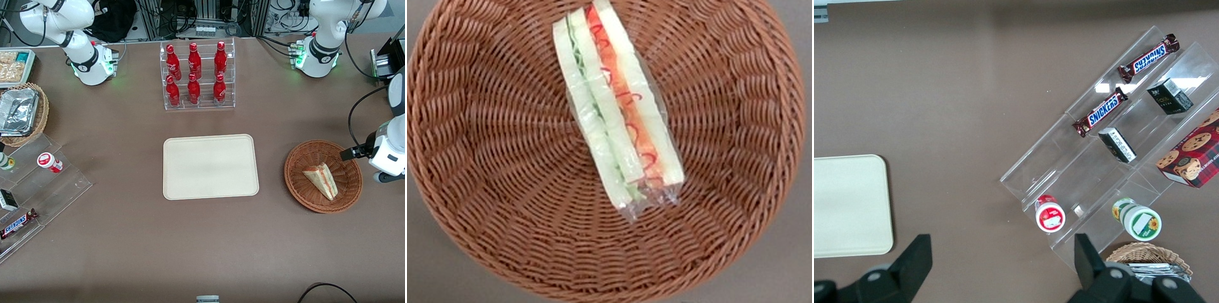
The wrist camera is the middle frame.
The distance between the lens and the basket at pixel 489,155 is 42.1 cm.
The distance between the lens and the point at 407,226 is 45.6 cm.
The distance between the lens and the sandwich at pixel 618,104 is 31.9 cm.
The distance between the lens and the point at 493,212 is 42.6 cm.
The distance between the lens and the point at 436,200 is 38.7 cm.
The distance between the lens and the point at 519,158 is 41.9 cm.
